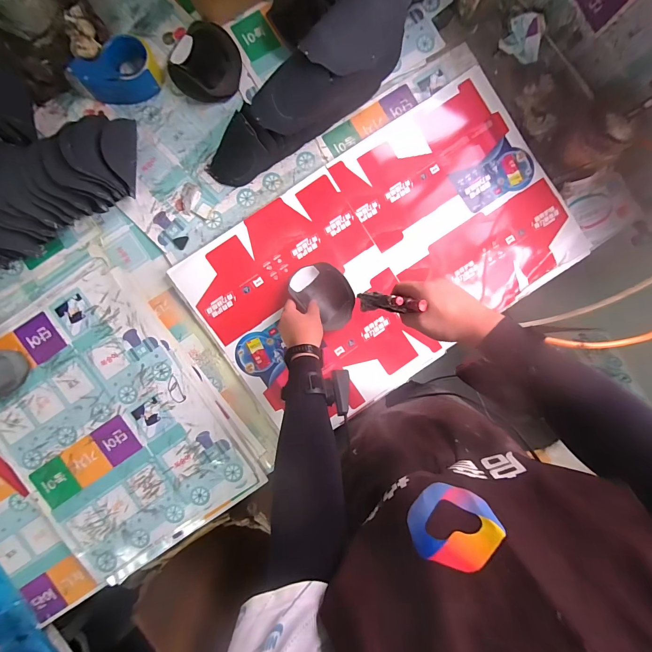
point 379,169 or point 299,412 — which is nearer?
point 299,412

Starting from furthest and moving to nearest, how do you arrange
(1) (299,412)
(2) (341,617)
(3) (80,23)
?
(3) (80,23)
(1) (299,412)
(2) (341,617)

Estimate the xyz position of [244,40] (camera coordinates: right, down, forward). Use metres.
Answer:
(-0.176, -0.616, 0.710)

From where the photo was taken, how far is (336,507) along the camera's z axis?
42.5 cm

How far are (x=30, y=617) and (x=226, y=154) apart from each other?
106.2 cm

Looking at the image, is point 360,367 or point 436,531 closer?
point 436,531

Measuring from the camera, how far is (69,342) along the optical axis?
0.692 meters

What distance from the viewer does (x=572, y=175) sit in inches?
29.05

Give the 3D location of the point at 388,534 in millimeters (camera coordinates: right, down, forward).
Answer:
(58, 194, 307)

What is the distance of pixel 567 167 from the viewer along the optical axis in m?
0.740

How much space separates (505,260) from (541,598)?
66.0 cm

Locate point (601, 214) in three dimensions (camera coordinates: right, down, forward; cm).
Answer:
(63.4, -25.5, 75.7)

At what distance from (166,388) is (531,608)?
676 mm

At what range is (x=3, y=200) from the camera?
1.939ft

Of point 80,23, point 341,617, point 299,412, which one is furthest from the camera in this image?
point 80,23

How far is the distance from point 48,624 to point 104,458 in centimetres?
40.7

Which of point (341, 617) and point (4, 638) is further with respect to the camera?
point (4, 638)

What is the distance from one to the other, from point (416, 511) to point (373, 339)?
44.2 cm

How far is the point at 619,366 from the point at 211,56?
1.478 metres

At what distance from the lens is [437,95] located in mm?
728

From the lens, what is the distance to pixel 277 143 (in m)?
0.639

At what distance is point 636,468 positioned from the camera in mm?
370

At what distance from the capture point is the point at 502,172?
2.406 ft
